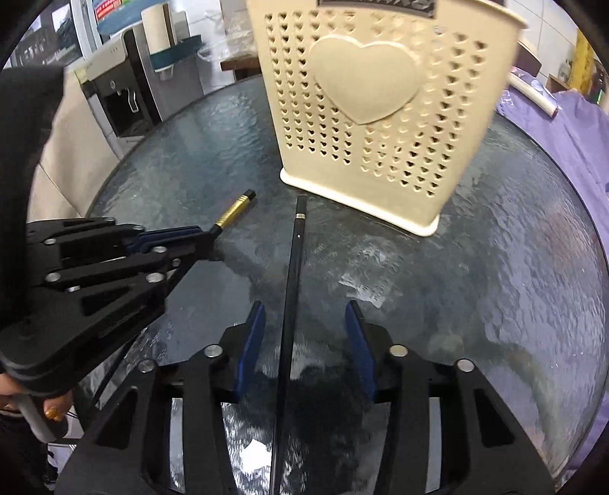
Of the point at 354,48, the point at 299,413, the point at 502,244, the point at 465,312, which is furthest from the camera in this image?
the point at 502,244

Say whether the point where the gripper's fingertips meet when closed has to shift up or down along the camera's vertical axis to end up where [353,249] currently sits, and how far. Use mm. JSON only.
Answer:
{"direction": "up", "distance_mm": 34}

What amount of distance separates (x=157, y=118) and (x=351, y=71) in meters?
0.796

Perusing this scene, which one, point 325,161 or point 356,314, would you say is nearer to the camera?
point 356,314

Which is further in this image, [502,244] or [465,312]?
[502,244]

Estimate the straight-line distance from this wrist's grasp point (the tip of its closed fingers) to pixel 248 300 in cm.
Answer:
3.7

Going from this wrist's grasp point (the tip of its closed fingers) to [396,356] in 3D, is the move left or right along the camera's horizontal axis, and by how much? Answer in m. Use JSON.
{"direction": "right", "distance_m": 0.032}

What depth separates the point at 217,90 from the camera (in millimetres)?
362

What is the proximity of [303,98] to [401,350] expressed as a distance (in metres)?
0.137

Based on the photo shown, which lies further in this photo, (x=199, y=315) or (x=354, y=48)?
(x=199, y=315)

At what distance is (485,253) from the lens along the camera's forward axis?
0.144 metres

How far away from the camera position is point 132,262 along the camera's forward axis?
0.282 ft

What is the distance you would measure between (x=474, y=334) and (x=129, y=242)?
0.221 meters

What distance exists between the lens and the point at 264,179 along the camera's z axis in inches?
7.78

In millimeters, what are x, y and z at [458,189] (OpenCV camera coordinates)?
(147, -54, 182)

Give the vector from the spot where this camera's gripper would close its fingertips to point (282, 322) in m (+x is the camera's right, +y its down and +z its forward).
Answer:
(-0.014, 0.008, 0.001)

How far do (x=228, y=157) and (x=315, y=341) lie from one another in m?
0.194

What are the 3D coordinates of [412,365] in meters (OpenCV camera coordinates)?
(0.037, 0.041, 0.067)

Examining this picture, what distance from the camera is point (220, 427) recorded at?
48mm

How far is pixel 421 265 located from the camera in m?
0.144

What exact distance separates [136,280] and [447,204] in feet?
0.719

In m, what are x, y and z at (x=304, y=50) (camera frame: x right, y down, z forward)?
(0.000, -0.102, 0.091)

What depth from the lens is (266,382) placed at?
4.42 inches

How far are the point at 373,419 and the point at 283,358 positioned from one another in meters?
0.062

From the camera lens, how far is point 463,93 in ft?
0.222

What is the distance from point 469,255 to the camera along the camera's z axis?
14.5cm

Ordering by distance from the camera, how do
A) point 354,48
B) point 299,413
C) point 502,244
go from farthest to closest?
point 502,244 → point 299,413 → point 354,48
